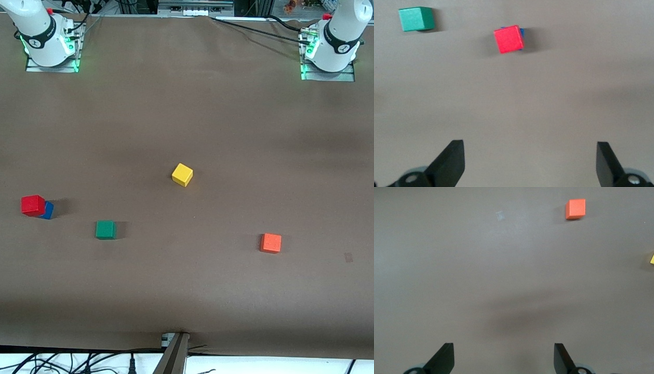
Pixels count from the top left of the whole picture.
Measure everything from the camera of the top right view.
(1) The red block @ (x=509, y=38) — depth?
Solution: 47 centimetres
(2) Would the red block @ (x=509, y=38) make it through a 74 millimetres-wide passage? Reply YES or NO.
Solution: YES
